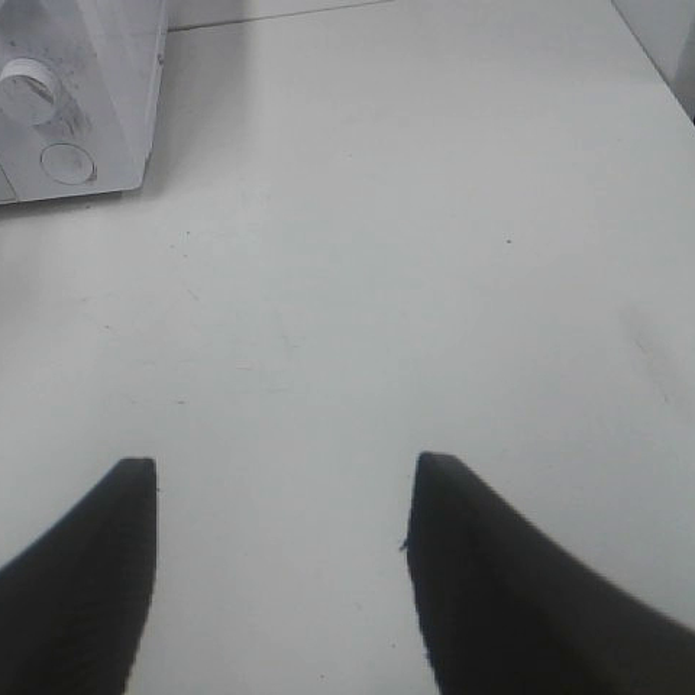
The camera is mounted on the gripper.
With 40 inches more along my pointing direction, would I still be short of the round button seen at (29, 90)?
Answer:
No.
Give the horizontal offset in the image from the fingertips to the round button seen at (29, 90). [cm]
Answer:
14.6 centimeters left.
